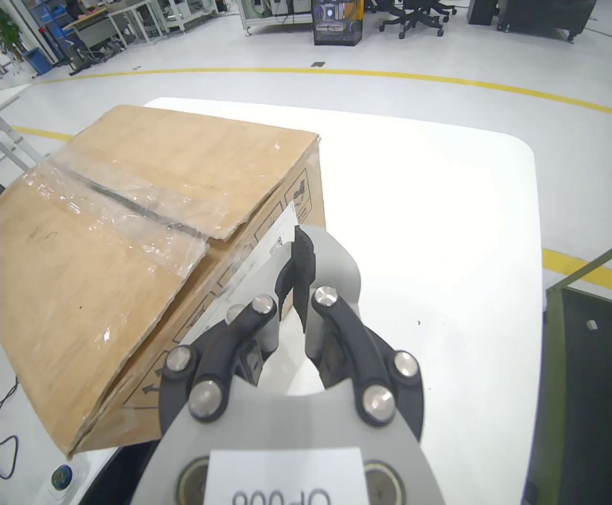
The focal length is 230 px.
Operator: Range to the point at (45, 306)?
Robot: 14.1 cm
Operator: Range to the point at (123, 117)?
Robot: 27.3 cm
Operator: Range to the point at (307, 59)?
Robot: 221.3 cm
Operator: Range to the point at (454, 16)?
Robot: 247.2 cm
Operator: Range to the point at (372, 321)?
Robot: 25.7 cm
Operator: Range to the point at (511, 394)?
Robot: 19.9 cm
